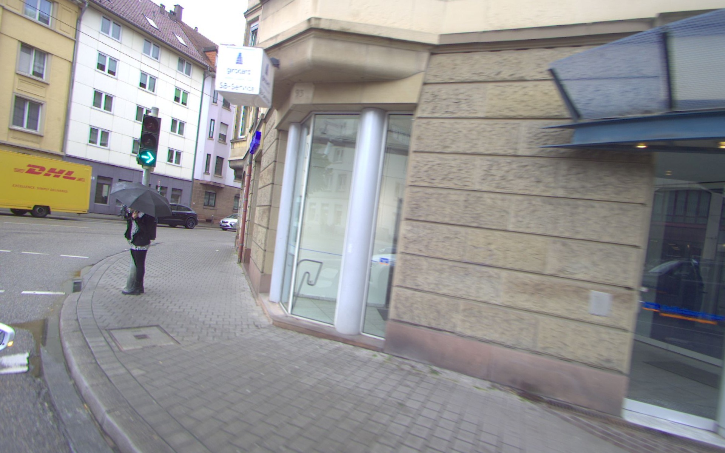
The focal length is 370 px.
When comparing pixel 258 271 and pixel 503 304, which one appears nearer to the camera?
pixel 503 304

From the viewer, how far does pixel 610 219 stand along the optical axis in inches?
141

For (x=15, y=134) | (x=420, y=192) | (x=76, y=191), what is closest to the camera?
(x=420, y=192)

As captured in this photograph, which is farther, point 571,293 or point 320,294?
point 320,294

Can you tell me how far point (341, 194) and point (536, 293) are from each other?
401 cm

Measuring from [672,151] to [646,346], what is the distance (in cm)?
512

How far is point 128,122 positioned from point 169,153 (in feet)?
14.4

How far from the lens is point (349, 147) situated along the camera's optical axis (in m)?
6.93

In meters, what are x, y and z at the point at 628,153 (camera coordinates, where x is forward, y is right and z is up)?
(3.53, 2.51, 0.76)

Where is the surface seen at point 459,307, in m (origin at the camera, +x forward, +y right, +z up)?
(4.12, 1.06, -0.75)

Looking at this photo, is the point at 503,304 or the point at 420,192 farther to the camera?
the point at 420,192

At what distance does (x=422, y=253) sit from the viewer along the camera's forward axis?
430 centimetres

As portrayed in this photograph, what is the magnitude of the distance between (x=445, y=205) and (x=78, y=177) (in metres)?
22.0

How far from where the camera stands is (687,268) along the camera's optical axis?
6.68m

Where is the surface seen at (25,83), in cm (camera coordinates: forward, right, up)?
(2330, -2115, 923)

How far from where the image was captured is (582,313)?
366 cm

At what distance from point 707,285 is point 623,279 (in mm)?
4496

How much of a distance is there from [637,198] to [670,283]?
475cm

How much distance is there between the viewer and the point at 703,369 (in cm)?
577

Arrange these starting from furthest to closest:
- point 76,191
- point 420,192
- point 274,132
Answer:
point 76,191 > point 274,132 > point 420,192

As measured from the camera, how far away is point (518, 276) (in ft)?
12.8

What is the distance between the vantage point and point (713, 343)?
623 cm

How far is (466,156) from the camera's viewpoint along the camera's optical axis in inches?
164
